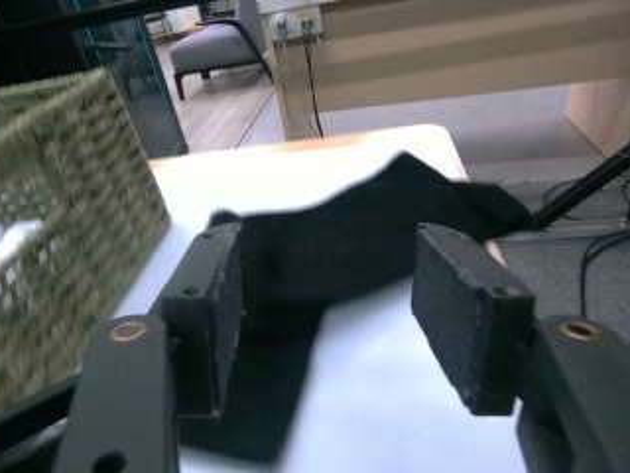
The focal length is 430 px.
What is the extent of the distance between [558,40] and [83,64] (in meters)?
1.482

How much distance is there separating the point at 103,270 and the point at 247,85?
10.612 ft

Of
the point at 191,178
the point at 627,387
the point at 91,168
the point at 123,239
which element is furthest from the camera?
the point at 191,178

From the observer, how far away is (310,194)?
331 millimetres

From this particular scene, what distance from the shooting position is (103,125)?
0.258m

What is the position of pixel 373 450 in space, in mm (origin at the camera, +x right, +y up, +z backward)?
(22, -82, -164)

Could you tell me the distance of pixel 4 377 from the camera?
18.0 cm

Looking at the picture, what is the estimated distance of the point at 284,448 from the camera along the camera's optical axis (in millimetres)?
169

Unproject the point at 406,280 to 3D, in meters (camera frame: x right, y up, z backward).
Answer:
(0.049, -0.024, -0.235)

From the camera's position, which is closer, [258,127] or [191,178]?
[191,178]

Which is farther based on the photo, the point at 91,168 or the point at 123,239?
the point at 123,239

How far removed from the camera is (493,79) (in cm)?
138.9

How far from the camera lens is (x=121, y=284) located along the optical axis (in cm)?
26.3

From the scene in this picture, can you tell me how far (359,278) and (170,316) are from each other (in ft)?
0.529

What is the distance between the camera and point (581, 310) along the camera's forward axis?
103.1 centimetres

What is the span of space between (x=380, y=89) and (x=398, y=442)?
1406 mm

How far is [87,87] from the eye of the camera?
245 mm

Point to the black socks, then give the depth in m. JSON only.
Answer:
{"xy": [341, 249], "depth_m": 0.241}
